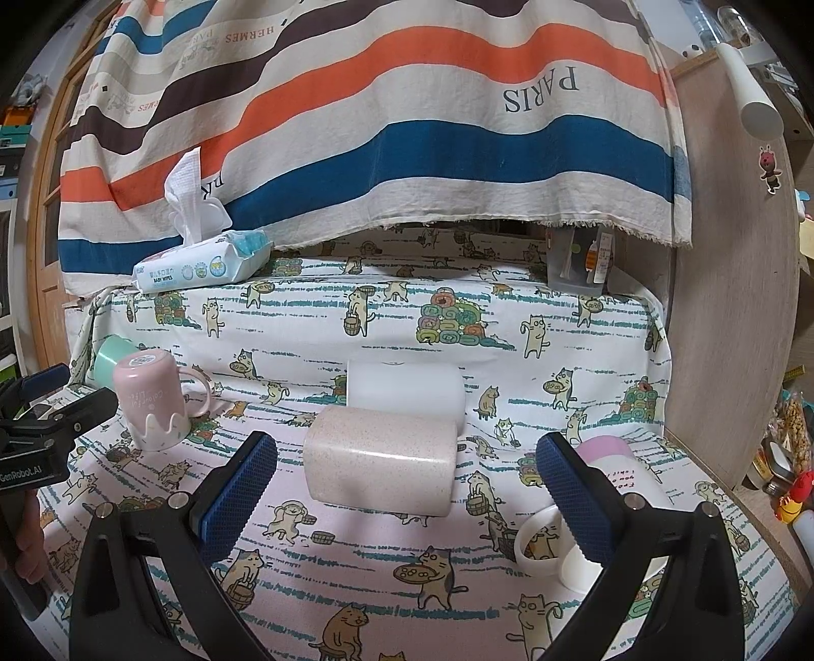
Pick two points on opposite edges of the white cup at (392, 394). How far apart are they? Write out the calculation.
Real size: about 10.9 cm
Endpoints: (346, 392), (464, 399)
Apparent size = sqrt((464 - 346)^2 + (399 - 392)^2) = 118 px
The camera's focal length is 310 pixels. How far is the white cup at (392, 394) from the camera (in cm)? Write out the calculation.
Distance from the camera = focal length * real size / apparent size = 310 * 10.9 / 118 = 28.6 cm
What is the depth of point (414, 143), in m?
0.266
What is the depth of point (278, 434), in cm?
30.4
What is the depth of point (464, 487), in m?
0.239
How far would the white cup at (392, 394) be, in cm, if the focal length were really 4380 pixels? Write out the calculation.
Distance from the camera = focal length * real size / apparent size = 4380 * 10.9 / 118 = 404.6 cm
